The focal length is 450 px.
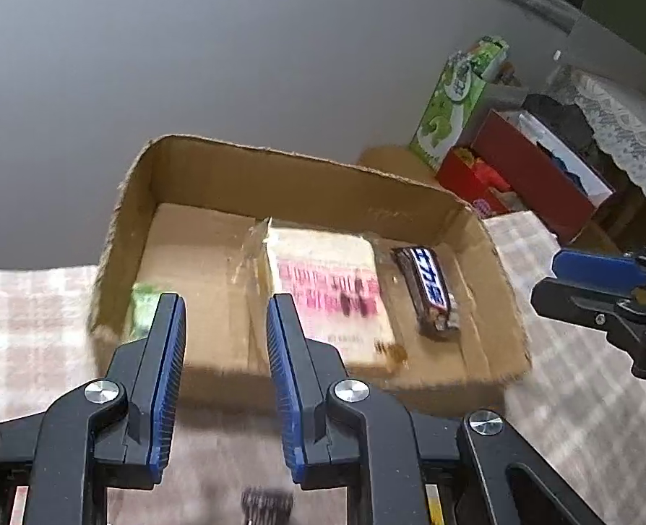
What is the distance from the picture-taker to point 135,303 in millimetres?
259

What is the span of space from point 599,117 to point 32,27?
135.6cm

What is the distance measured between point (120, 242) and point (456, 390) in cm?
21.0

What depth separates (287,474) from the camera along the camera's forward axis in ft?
0.770

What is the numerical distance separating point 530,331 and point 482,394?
0.146 meters

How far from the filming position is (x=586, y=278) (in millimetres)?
227

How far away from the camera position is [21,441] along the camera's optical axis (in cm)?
6.4

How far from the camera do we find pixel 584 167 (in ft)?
2.879

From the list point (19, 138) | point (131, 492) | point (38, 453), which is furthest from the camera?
point (19, 138)

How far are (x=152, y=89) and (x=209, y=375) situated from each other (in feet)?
1.792

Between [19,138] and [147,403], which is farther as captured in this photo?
[19,138]

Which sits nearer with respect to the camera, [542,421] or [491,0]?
[542,421]

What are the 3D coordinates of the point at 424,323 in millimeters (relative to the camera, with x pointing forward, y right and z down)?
(319, 75, 45)

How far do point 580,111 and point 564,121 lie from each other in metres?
0.109

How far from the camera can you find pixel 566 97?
1.127 metres

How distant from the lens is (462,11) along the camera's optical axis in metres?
0.779

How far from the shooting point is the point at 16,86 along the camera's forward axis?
1.564 feet

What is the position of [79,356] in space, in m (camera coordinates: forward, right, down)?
(0.231, -0.139, 0.060)

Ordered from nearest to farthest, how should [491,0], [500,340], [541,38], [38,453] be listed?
[38,453]
[500,340]
[491,0]
[541,38]

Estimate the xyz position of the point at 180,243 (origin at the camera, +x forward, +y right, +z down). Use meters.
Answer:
(0.306, -0.101, -0.013)

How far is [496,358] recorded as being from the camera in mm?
294

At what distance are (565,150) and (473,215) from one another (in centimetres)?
74.4

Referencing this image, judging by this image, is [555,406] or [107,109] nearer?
[555,406]
